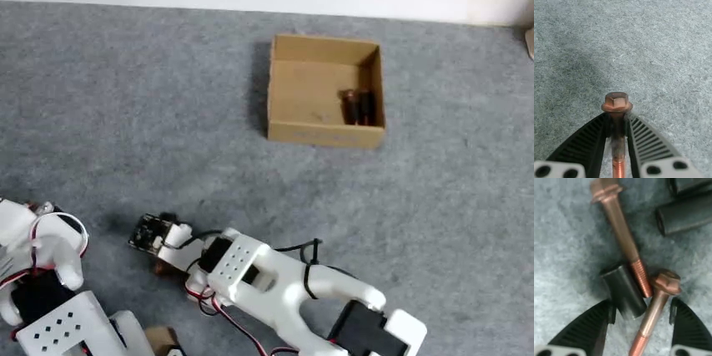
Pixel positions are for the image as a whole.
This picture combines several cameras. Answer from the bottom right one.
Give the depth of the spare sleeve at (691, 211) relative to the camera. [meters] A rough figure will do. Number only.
0.09
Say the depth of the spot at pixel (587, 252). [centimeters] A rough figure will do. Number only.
12
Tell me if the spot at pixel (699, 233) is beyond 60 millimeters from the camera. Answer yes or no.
Yes
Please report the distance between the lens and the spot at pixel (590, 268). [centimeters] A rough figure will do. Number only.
12
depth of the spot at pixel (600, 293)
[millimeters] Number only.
126
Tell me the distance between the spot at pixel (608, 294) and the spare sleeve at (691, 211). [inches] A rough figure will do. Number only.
3
